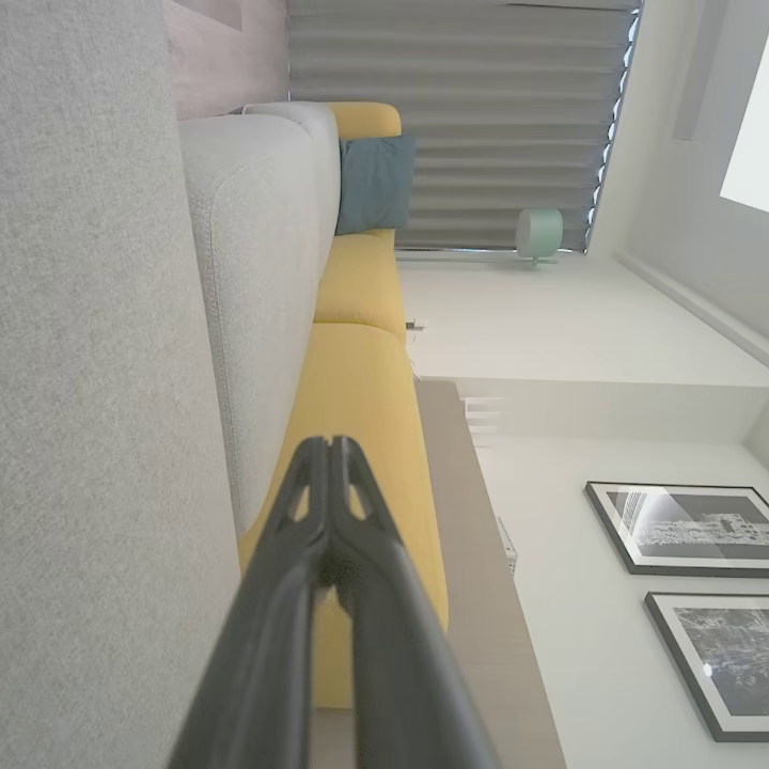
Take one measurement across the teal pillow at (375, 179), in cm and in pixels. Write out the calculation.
Actual size ≈ 43.3 cm
Edges: (373, 227), (378, 138)
Apparent size = √((378 - 373)² + (227 - 138)²) = 89 px
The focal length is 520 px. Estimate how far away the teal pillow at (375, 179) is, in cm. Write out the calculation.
Distance = focal length × actual size / apparent size = 520 × 43.3 / 89 = 253.0 cm
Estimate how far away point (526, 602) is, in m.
1.51
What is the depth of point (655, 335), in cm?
250.1
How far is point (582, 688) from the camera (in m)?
1.28
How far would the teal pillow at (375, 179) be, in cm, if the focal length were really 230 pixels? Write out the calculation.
Distance = focal length × actual size / apparent size = 230 × 43.3 / 89 = 111.9 cm
